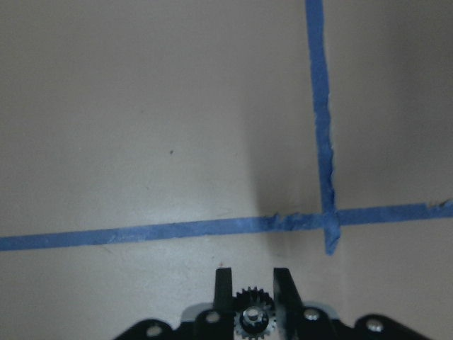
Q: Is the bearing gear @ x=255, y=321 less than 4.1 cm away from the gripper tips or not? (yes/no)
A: Yes.
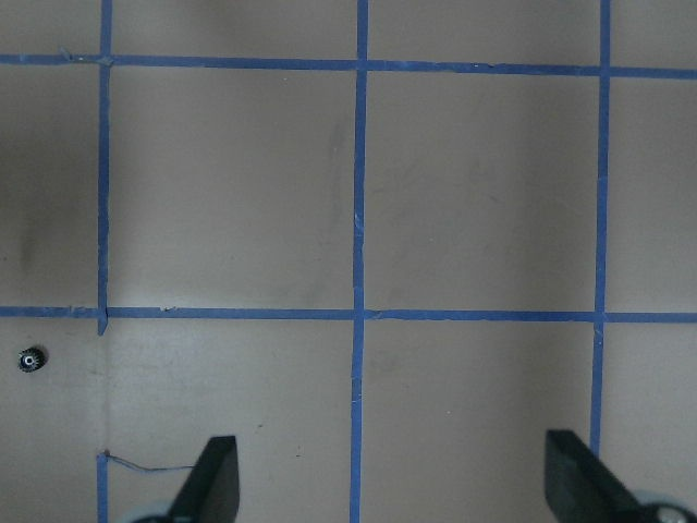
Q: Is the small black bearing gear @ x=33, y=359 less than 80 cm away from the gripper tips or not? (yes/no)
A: Yes.
